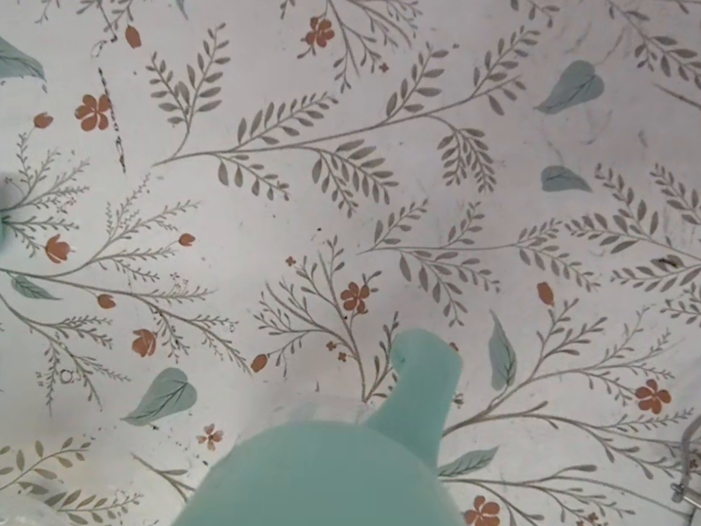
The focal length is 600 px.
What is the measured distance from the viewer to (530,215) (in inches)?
11.03

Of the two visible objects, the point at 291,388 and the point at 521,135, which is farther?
the point at 521,135

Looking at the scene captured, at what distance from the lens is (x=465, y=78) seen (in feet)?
0.941

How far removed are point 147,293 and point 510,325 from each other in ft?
0.541

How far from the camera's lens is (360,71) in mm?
284

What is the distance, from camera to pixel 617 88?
0.290m

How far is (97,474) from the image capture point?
0.253m

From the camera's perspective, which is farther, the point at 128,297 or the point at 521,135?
the point at 521,135

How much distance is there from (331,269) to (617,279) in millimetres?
129

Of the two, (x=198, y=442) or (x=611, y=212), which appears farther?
(x=611, y=212)

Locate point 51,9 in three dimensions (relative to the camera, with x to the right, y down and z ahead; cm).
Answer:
(-13.9, -10.8, 27.9)

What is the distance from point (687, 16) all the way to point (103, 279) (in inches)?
11.43

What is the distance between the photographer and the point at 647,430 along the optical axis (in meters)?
0.271

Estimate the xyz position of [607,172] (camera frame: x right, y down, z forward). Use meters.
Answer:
(0.116, -0.036, 0.285)

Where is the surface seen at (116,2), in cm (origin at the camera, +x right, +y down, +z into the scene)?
(-10.9, -11.1, 28.2)

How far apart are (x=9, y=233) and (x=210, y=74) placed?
11.4 centimetres

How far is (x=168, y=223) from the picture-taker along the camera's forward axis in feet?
0.885

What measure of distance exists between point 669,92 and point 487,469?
180 mm

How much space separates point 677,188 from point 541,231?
0.213 feet

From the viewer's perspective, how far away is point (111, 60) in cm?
27.8

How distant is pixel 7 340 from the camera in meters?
0.258
